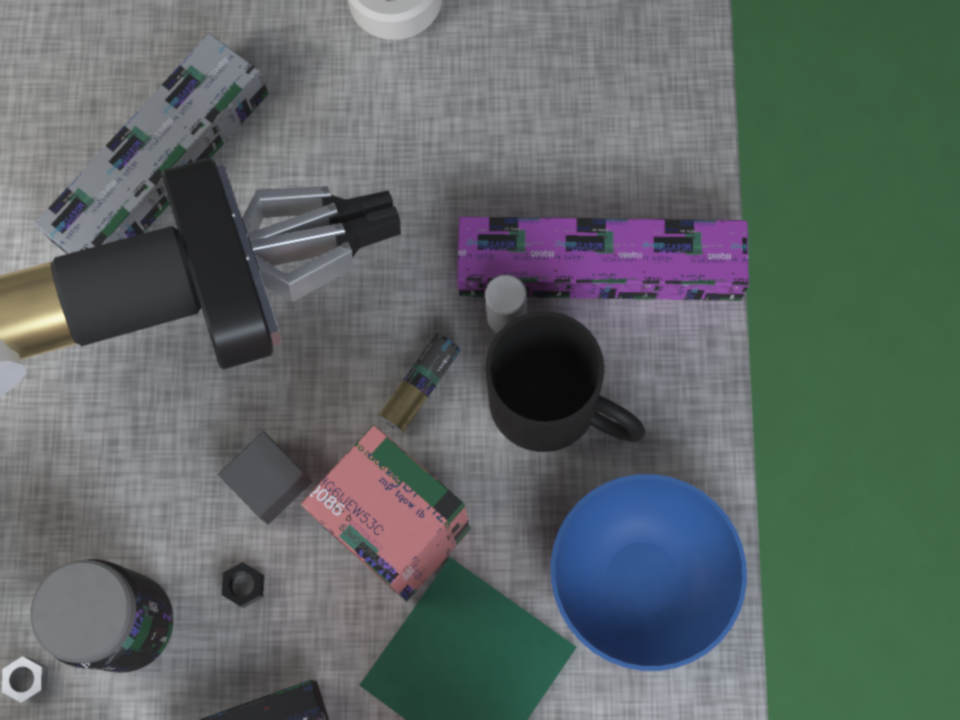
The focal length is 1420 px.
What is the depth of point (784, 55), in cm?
203.0
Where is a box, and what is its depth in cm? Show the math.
Location: (389, 512)
Edge pixels: (353, 553), (427, 471)
Apparent size = sqrt((427 - 353)^2 + (553 - 471)^2) = 110 px
Actual size: about 6.6 cm
Distance from the camera = focal length * actual size / apparent size = 1420 * 6.6 / 110 = 85.2 cm
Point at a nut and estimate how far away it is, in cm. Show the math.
Location: (12, 676)
Edge pixels: (25, 657), (25, 702)
Apparent size = 702 - 657 = 45 px
Actual size: about 2.9 cm
Distance from the camera = focal length * actual size / apparent size = 1420 * 2.9 / 45 = 91.5 cm
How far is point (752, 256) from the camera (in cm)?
195.7
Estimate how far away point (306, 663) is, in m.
0.941
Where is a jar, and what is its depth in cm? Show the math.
Location: (101, 616)
Edge pixels: (95, 669), (109, 562)
Apparent size = sqrt((109 - 95)^2 + (669 - 562)^2) = 108 px
Actual size: about 6.6 cm
Distance from the camera = focal length * actual size / apparent size = 1420 * 6.6 / 108 = 86.8 cm
